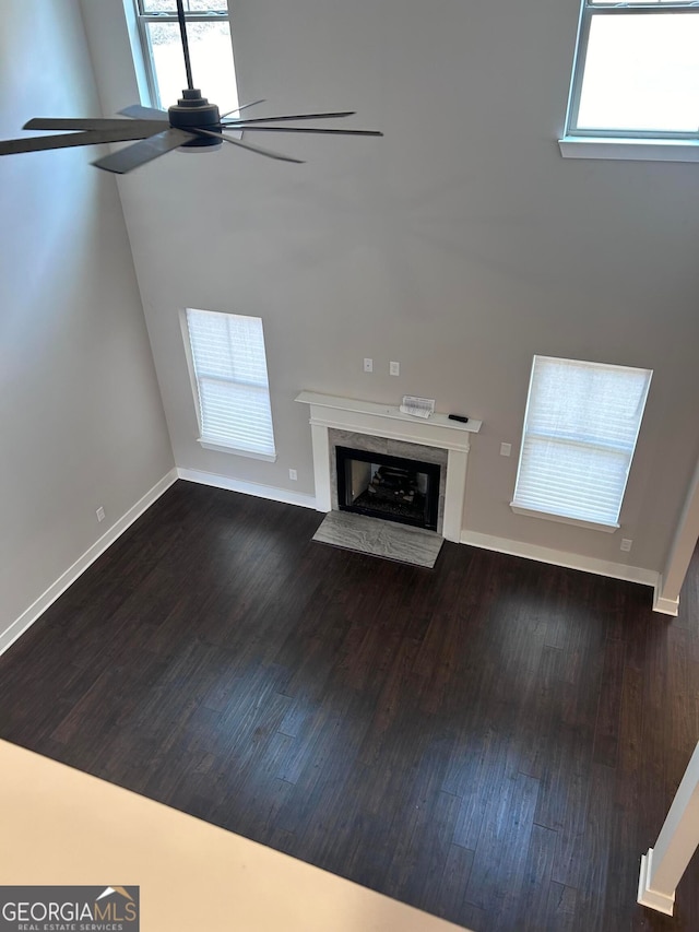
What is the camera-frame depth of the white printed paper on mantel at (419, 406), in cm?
615.2
